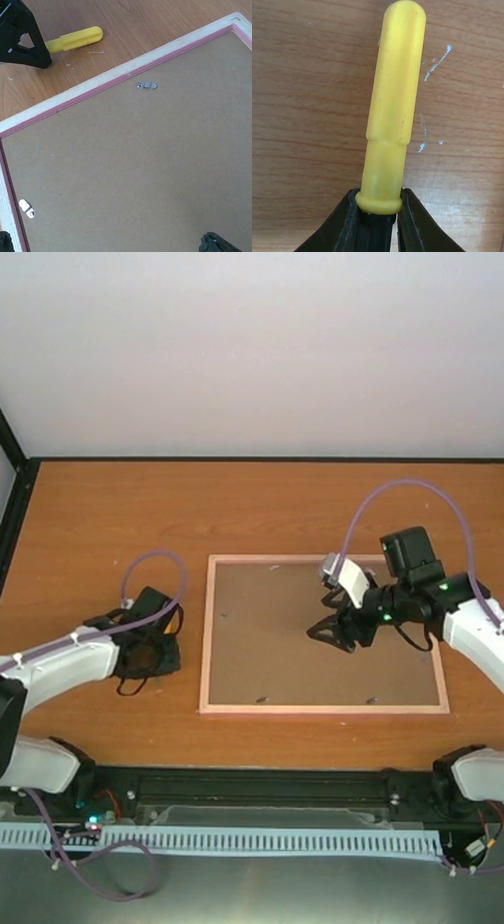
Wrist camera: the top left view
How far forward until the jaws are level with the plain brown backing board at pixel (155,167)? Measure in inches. Around 6.2 inches forward.
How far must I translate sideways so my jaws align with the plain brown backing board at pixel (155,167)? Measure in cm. That's 5.0 centimeters right.
